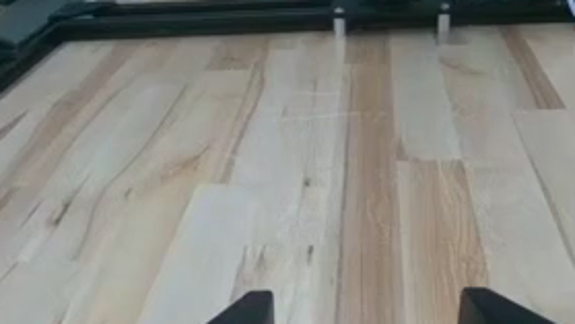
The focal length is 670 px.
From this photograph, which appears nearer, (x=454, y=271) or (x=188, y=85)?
(x=454, y=271)

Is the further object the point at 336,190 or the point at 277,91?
the point at 277,91

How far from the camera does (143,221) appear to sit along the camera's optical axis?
1.387 ft

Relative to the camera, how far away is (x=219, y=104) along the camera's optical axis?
58.3 cm

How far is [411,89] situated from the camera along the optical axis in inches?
22.77

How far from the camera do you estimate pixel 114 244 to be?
40.2 centimetres

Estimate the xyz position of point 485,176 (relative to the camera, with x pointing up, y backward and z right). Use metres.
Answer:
(-0.010, -0.438, 0.131)

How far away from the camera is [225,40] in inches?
29.39

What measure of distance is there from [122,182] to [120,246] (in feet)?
0.259

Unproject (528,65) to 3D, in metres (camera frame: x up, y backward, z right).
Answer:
(0.088, -0.607, 0.221)

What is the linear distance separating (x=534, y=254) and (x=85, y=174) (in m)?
0.312

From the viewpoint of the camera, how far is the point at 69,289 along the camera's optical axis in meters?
0.366

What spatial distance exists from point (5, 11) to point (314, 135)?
13.743 ft

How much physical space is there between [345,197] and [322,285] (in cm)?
9.1

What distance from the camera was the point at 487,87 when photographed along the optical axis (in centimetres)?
57.0

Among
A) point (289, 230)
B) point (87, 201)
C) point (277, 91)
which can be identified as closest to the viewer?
point (289, 230)

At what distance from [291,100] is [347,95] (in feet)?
0.157

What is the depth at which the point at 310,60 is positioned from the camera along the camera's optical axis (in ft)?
2.177

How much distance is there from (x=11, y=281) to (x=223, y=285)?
123 mm

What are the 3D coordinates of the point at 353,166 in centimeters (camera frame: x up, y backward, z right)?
(-0.3, -46.4, 4.6)

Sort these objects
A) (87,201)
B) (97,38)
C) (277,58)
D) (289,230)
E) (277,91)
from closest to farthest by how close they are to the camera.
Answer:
(289,230)
(87,201)
(277,91)
(277,58)
(97,38)

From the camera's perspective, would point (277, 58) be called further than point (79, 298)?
Yes

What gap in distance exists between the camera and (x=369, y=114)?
54.1 centimetres
